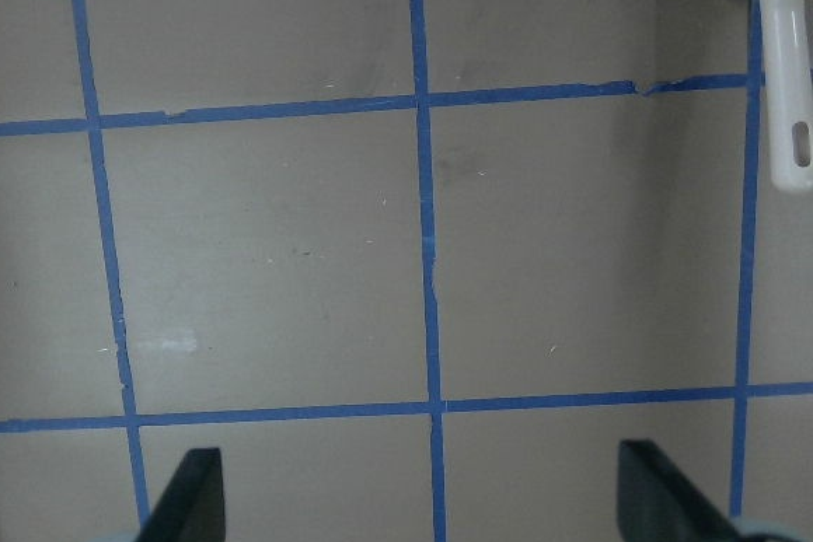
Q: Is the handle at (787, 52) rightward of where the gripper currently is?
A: Yes.
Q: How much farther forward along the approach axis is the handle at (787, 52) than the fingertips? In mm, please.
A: Around 257 millimetres to go.
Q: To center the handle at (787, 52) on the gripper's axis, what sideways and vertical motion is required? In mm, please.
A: It's 245 millimetres to the right and 140 millimetres up.
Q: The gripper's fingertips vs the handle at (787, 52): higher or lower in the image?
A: In the image, the gripper's fingertips appear lower than the handle at (787, 52).
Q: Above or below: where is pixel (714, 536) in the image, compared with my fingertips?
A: In the image, pixel (714, 536) is below the fingertips.
